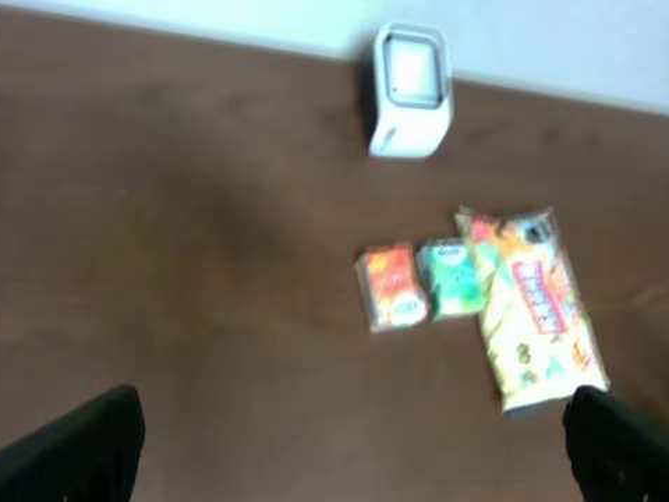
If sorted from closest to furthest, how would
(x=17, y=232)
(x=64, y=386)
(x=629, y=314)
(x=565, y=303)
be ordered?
(x=64, y=386) → (x=17, y=232) → (x=565, y=303) → (x=629, y=314)

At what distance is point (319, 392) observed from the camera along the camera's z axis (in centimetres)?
40.3

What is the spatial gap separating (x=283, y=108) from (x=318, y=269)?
0.200 m

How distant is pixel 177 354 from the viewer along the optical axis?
383 mm

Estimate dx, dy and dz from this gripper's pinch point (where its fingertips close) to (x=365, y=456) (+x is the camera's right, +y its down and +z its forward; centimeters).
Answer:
(2.5, 14.5, 29.6)

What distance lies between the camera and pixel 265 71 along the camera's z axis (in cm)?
53.7

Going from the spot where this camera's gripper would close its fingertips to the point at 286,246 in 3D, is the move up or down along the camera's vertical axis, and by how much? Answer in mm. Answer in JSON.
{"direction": "up", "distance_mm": 39}

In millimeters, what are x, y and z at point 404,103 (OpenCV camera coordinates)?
(77, -160, 492)

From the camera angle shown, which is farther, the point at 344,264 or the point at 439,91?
the point at 439,91

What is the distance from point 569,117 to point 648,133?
16.5 centimetres

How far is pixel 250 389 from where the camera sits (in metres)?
0.388

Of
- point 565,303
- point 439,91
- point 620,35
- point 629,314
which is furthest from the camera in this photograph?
point 620,35

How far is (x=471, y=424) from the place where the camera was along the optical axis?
16.92 inches

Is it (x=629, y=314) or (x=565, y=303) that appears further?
(x=629, y=314)

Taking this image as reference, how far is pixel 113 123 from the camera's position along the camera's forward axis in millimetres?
454

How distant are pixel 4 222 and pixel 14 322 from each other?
0.294 ft

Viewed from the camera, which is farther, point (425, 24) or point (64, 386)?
point (425, 24)

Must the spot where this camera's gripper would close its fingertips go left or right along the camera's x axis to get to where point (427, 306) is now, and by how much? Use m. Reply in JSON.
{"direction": "right", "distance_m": 0.092}

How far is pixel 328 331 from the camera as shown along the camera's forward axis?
428 millimetres

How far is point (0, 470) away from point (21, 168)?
430mm

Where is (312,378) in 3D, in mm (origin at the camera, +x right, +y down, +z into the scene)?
(-19, 114, 406)

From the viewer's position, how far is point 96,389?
35.6 cm

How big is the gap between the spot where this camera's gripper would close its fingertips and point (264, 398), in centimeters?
31.3

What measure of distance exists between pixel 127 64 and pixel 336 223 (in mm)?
280

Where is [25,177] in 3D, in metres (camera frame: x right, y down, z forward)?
(-0.274, -0.065, 0.409)

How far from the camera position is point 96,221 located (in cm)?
41.1

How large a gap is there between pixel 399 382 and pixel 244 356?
0.480ft
